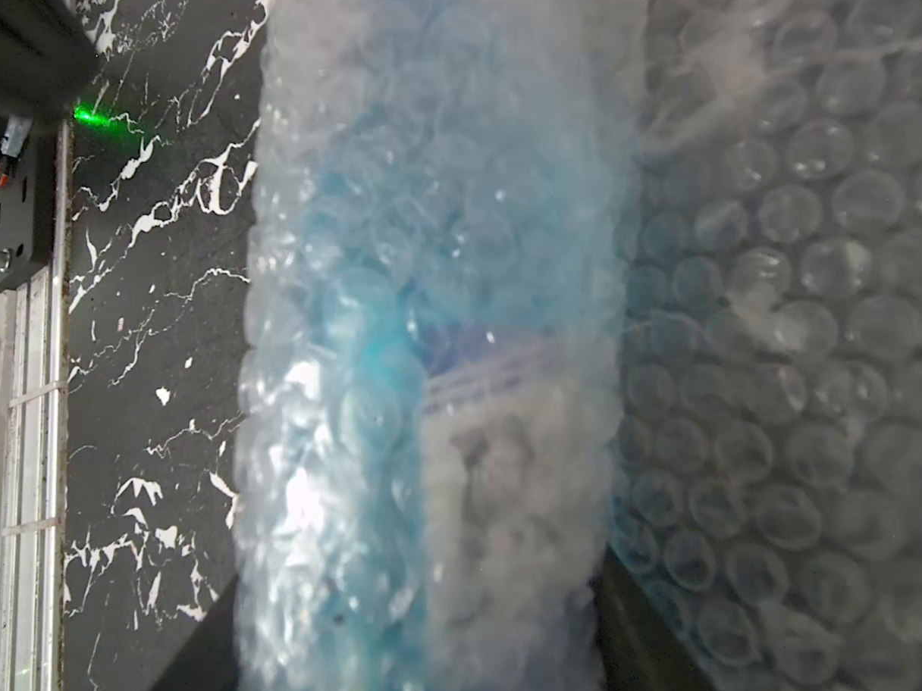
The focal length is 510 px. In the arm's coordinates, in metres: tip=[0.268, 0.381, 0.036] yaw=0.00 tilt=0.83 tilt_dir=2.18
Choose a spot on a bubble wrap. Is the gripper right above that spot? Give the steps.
Bubble wrap: pixel (900, 493)
Where the gripper would land: (499, 528)
Gap right in the picture ≈ 0.071 m
Gap up in the picture ≈ 0.015 m
Picture right, in the arm's axes = (cos(yaw), sin(yaw)) = (cos(0.00), sin(0.00)) = (1.000, 0.000)
Picture up, in the arm's axes = (-sin(yaw), cos(yaw)) = (0.000, 1.000)
Move = gap right × picture right + gap up × picture up = 0.071 × (1.000, 0.000) + 0.015 × (0.000, 1.000) = (0.071, 0.015) m
Goal = tip + move = (0.268, 0.381) + (0.071, 0.015) = (0.339, 0.396) m
Distance to move = √(0.071² + 0.015²) = 0.073 m
Lined up (within 0.02 m)? 0.073 ≥ 0.02, so no
